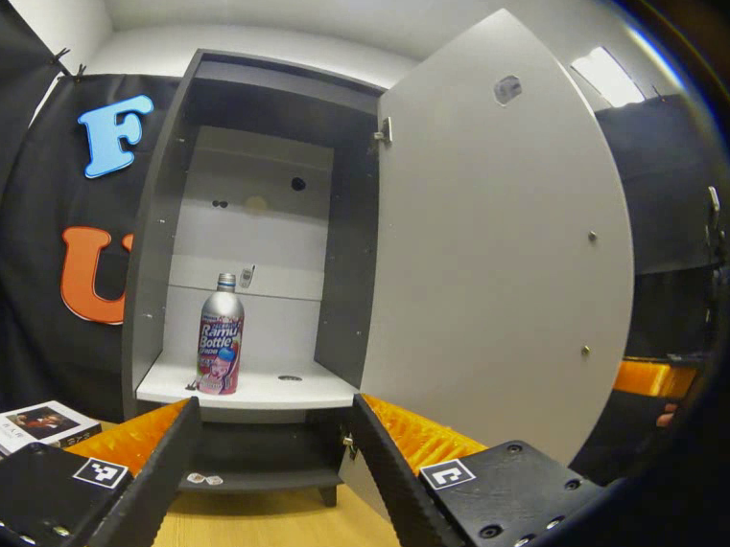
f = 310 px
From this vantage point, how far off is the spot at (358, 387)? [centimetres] The spot at (358, 387) appears at a camera distance of 47.1 centimetres.
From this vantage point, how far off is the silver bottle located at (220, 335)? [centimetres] The silver bottle located at (220, 335) appears at a camera distance of 35.5 centimetres.
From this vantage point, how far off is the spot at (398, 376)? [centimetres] The spot at (398, 376) appears at a camera distance of 39.0 centimetres.
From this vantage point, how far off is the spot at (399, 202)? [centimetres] The spot at (399, 202) appears at a camera distance of 43.7 centimetres.
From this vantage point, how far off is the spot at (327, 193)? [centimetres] The spot at (327, 193) appears at a camera distance of 72.3 centimetres.
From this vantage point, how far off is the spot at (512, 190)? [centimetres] The spot at (512, 190) appears at a camera distance of 26.9 centimetres.
